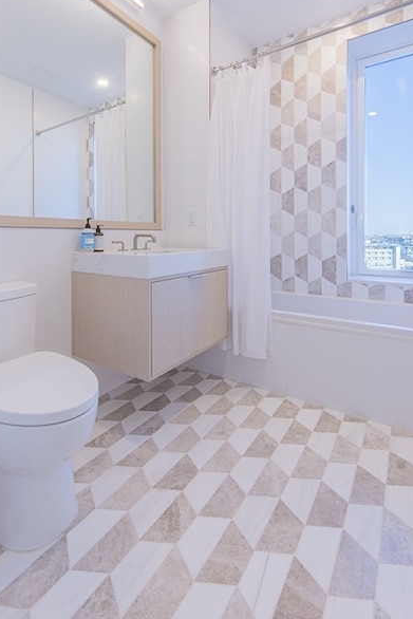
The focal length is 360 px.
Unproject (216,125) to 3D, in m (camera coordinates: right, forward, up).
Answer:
(0.06, 2.07, 1.17)

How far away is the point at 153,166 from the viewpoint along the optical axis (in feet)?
7.30

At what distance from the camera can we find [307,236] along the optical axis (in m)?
2.67

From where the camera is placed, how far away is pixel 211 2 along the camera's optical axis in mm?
1934

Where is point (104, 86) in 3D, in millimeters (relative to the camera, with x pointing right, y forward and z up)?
(-576, 1760, 1265)

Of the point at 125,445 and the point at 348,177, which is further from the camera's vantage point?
the point at 348,177

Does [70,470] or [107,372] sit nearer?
[70,470]

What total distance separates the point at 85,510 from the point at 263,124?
6.63ft

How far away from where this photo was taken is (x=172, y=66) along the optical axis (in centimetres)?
213

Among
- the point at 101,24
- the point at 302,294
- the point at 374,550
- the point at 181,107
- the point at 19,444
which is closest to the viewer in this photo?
the point at 19,444

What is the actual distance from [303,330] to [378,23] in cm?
205

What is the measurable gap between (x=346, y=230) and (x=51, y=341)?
6.73 feet

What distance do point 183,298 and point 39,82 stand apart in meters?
1.24

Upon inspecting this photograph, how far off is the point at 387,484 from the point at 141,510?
0.90 meters

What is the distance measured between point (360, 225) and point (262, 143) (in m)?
1.03

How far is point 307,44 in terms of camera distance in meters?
2.36

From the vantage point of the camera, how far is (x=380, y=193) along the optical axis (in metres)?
2.51

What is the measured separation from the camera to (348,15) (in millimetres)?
2179

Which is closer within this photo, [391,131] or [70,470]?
[70,470]

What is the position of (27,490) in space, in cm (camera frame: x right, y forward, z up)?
(-53, 115, -51)

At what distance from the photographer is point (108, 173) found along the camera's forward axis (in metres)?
1.90

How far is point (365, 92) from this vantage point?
7.93ft

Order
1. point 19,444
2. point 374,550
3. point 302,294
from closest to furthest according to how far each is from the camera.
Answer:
point 19,444, point 374,550, point 302,294
